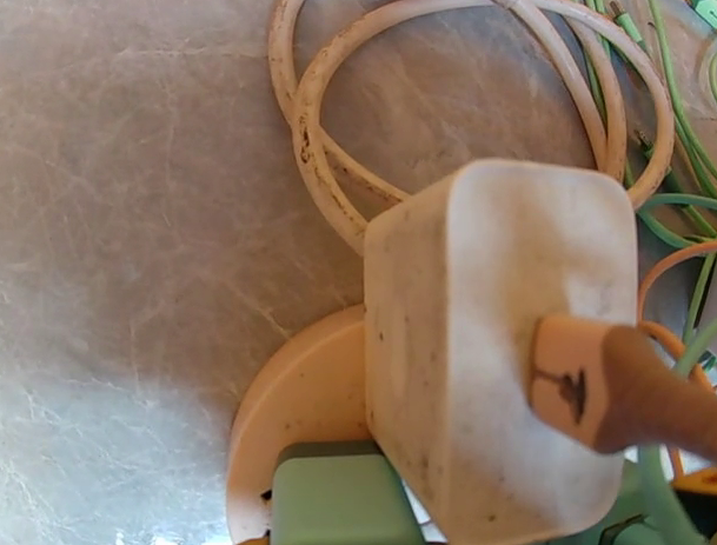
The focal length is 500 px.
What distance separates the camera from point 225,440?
0.134 m

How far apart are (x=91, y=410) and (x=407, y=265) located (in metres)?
0.107

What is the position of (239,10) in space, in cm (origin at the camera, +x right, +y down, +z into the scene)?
(-3.6, -8.2, 13.3)

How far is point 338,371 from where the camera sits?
114 millimetres

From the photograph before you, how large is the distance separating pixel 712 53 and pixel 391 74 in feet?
0.606

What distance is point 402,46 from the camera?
144mm

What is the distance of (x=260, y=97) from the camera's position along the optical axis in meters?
0.136

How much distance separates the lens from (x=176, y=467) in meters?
0.131

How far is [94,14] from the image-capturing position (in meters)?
0.123

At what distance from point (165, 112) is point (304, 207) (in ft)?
0.164

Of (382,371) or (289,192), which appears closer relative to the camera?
(382,371)

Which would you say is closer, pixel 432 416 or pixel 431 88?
pixel 432 416

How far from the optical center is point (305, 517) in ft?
0.244

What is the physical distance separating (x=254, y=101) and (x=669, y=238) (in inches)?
6.11

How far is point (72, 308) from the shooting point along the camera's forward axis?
125 millimetres

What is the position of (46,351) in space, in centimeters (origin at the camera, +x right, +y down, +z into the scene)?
(-9.2, 2.2, 12.3)

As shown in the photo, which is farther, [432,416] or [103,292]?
[103,292]
